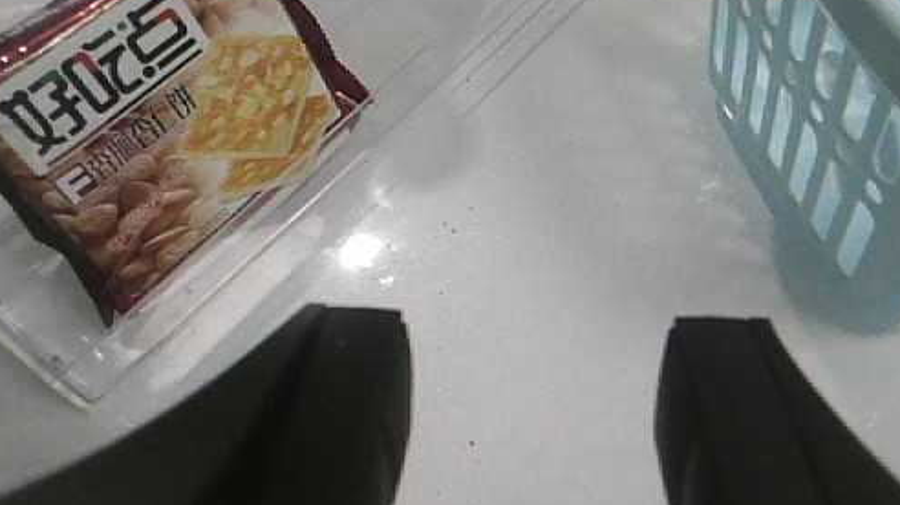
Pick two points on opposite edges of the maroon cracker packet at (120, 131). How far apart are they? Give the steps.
Real span ≈ 13.7 cm
Endpoints: (12, 206), (304, 7)
Apparent span = √((304 - 12)² + (206 - 7)²) = 353 px
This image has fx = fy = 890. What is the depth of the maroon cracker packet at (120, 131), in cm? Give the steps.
Distance = focal length · real span / apparent span = 890 · 13.7 / 353 = 34.5 cm
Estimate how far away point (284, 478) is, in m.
0.08
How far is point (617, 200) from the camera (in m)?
0.42
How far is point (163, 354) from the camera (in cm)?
37.9
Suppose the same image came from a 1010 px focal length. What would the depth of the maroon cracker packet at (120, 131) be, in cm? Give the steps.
Distance = focal length · real span / apparent span = 1010 · 13.7 / 353 = 39.2 cm
